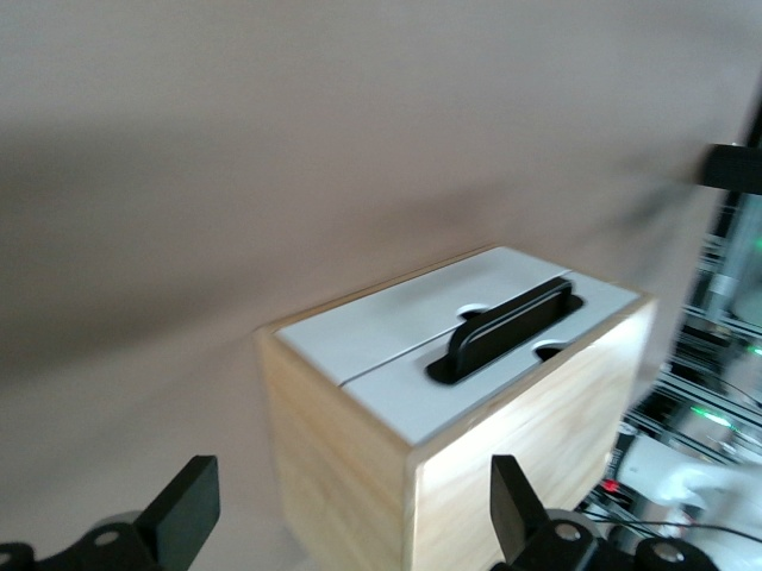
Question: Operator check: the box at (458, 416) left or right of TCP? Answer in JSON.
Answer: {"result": "right"}

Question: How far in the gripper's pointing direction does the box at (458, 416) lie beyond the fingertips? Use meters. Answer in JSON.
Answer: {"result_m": 0.148}

